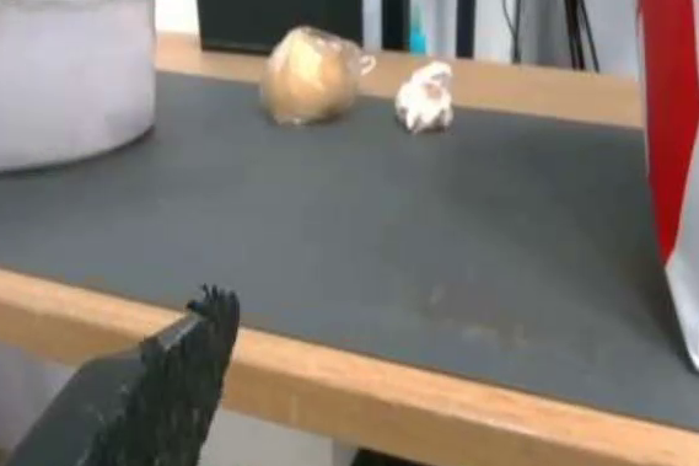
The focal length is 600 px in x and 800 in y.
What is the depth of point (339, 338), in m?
0.296
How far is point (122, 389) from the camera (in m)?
0.089
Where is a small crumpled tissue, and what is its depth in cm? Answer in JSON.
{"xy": [424, 101], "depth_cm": 55.3}
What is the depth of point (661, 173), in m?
0.284
